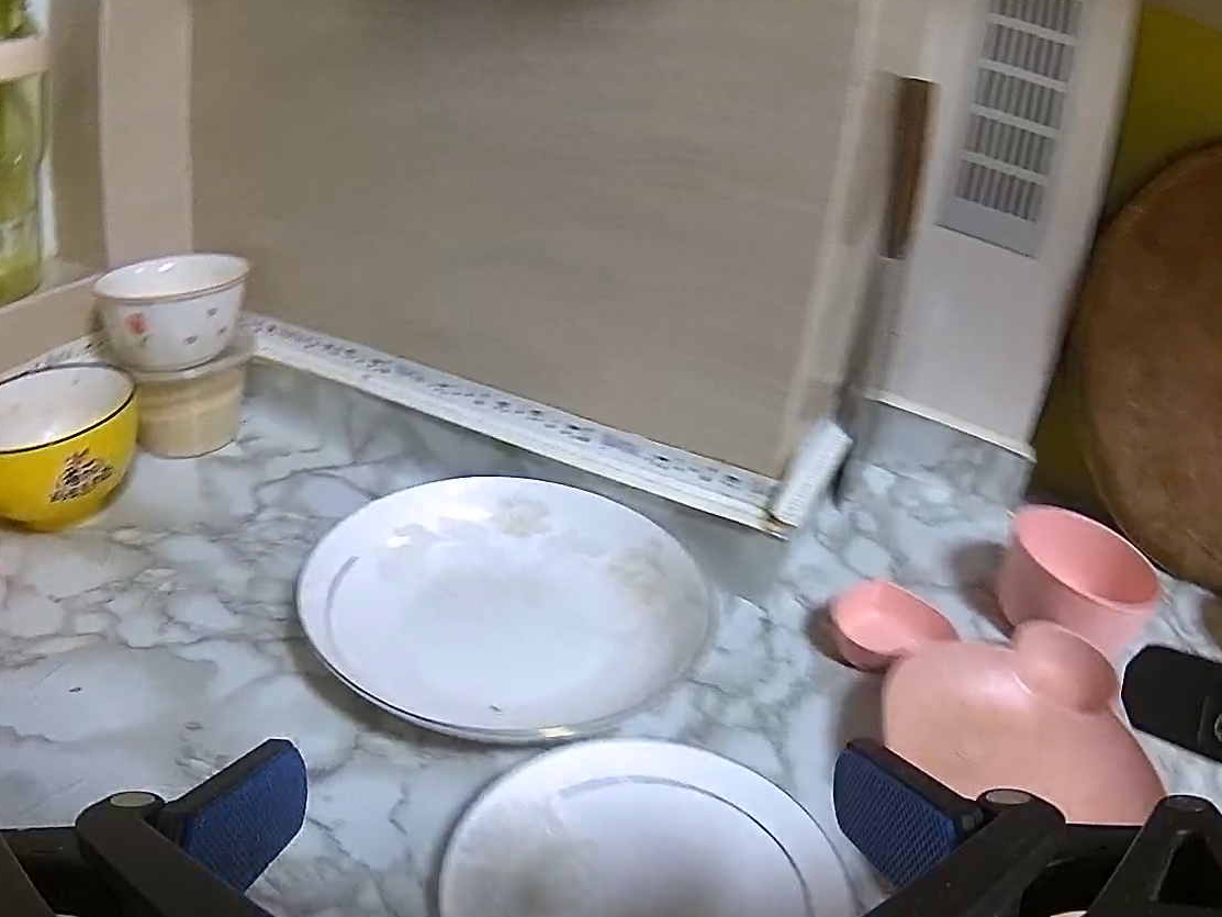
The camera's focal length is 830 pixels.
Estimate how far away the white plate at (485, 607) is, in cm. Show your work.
Physical size ~ 20.7 cm
Edge pixels: (300, 582), (710, 637)
Apparent size = sqrt((710 - 300)**2 + (637 - 582)**2) = 414 px
Distance = focal length * physical size / apparent size = 830 * 20.7 / 414 = 41.5 cm
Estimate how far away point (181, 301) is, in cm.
46.8
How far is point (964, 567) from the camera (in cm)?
53.3
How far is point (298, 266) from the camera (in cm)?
54.1
